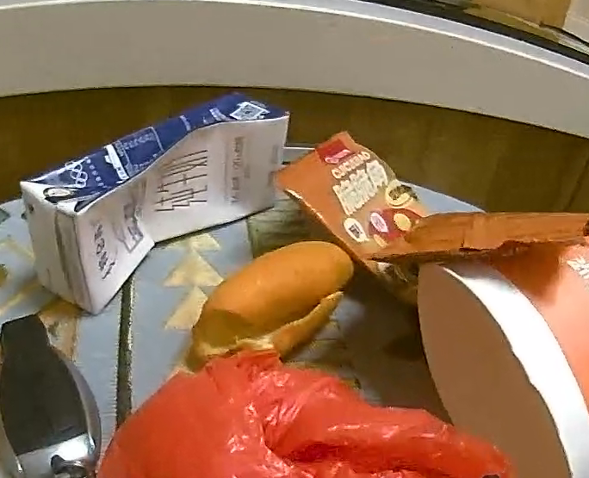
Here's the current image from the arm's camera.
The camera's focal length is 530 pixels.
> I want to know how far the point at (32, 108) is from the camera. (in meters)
0.266 meters
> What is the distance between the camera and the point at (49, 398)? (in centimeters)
15.5 centimeters
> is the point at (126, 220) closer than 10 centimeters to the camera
no
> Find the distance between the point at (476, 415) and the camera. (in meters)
0.165 meters
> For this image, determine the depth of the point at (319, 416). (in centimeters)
11.7 centimeters
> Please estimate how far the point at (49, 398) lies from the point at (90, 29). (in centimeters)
18.7 centimeters
